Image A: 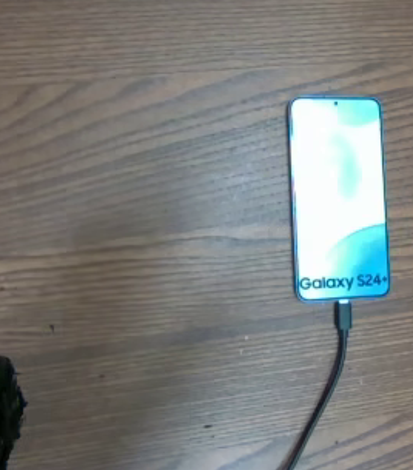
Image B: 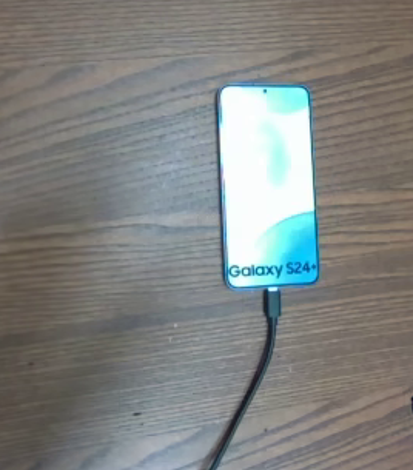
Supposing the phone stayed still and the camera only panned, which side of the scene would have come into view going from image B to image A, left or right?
left
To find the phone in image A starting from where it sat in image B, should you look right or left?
right
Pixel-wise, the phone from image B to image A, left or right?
right
